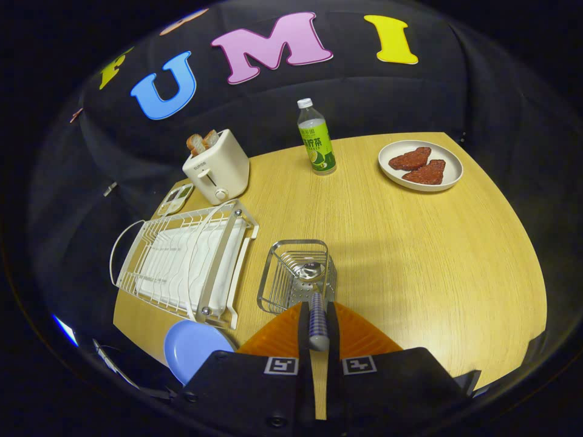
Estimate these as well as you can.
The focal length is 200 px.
From where the picture was taken, the small tray at pixel column 175, row 199 is about 67.2 centimeters away.
The camera is separated from the wooden table at pixel column 412, row 243 by 27.2 centimeters.
In this image, the depth of point column 180, row 177 is roughly 91.2 centimeters.
Behind the blue plate at pixel column 190, row 347, at a greater camera distance, sits the white plate at pixel column 420, row 165, by 11.3 centimeters.
distance from the white plate at pixel column 420, row 165 to point column 255, row 235 is roughly 40.4 centimeters
